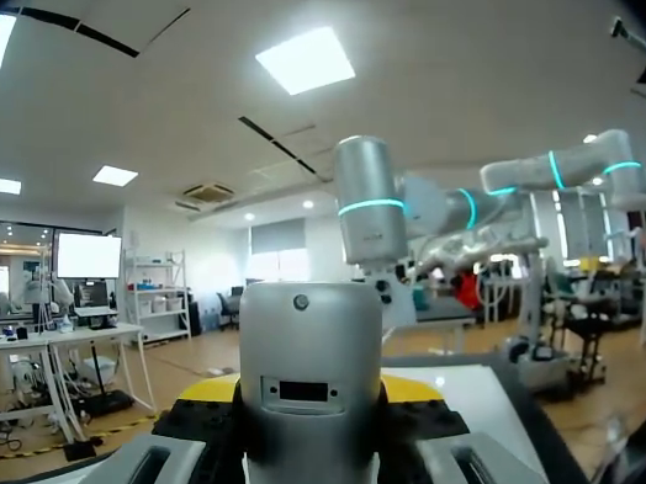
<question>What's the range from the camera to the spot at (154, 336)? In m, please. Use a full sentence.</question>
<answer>Looking through the camera, the spot at (154, 336) is about 3.623 meters away.</answer>
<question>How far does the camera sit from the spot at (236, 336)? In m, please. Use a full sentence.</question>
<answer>The z-distance from the camera to the spot at (236, 336) is 4.512 meters.</answer>
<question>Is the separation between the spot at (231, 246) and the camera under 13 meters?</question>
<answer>Yep.</answer>
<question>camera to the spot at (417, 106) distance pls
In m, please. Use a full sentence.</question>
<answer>The spot at (417, 106) sits 2.296 meters from the camera.</answer>
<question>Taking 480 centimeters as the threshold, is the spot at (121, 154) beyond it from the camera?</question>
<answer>Nope.</answer>
